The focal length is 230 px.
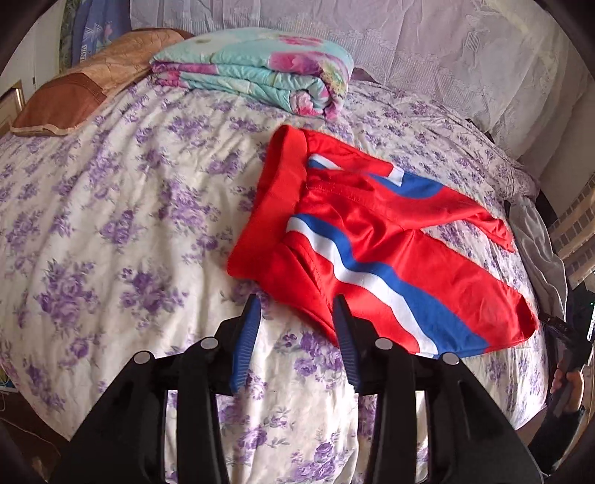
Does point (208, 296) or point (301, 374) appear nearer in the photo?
point (301, 374)

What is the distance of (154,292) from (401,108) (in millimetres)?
783

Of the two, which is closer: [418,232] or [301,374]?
[301,374]

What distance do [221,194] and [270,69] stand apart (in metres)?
0.305

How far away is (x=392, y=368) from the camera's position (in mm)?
62

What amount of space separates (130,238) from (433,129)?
0.800 m

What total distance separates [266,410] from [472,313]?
11.72 inches

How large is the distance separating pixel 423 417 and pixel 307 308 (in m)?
0.175

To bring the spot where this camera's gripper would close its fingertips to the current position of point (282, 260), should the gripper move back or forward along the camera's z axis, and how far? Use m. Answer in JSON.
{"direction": "forward", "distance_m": 0.041}

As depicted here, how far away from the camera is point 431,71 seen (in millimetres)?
501

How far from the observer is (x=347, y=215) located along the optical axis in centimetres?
22.9

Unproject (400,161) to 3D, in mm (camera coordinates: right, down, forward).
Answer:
(218, -172, 418)

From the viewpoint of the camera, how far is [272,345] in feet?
0.526

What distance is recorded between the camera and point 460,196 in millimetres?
382

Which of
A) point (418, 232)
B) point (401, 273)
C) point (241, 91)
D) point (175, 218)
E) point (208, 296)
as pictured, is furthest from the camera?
point (241, 91)

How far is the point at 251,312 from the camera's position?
0.101m

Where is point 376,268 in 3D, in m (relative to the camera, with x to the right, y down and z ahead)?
(0.084, 0.025, 0.227)

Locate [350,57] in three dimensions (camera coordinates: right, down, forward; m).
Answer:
(0.171, -0.586, 0.528)

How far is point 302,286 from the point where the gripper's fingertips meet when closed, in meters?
0.034

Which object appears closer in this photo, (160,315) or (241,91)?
(160,315)

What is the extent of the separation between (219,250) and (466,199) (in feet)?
1.579

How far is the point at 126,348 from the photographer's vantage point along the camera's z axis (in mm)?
124

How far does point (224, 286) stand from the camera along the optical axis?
0.597 ft

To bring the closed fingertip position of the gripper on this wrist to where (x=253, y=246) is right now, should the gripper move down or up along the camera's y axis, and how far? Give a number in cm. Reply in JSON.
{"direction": "up", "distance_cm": 3.3}

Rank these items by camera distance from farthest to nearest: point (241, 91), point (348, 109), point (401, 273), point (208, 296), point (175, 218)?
1. point (348, 109)
2. point (241, 91)
3. point (401, 273)
4. point (175, 218)
5. point (208, 296)

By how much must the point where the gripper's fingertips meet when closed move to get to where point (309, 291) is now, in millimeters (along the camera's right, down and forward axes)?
(10, -1, 32)

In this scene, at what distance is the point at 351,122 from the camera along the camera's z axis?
0.453 meters
